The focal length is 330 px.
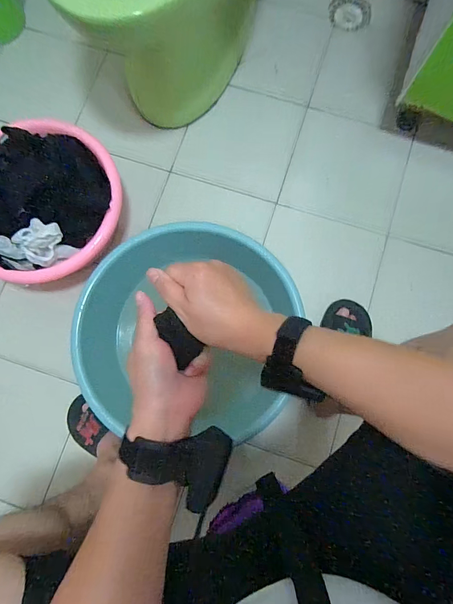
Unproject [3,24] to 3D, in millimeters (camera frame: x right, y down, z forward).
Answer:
(-637, -793, 948)

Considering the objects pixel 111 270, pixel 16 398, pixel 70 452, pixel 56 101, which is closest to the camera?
pixel 111 270

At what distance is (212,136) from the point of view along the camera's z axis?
907 mm

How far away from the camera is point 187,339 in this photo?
1.104 feet

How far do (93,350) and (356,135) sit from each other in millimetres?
856

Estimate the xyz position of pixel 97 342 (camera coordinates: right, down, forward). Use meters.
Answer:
(-0.260, 0.083, 0.656)

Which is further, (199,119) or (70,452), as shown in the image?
(199,119)

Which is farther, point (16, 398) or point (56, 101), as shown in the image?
point (56, 101)

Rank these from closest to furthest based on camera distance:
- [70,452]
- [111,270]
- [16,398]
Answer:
[111,270], [70,452], [16,398]

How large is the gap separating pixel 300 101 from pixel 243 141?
197mm

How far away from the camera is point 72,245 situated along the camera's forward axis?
28.13 inches

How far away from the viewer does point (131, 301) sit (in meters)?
0.68

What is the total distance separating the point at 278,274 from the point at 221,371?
22.1 centimetres

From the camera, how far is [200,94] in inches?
34.48

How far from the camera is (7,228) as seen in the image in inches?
27.09

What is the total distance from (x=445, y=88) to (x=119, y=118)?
85.9 cm

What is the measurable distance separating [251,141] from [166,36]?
0.30 metres

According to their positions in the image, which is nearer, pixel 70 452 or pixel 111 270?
pixel 111 270

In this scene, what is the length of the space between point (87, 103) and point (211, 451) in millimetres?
981

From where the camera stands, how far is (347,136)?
0.88 meters

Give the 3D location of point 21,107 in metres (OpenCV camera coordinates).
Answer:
(-0.660, -0.625, 1.062)

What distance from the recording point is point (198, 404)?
32.7cm

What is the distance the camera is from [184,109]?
88.8cm
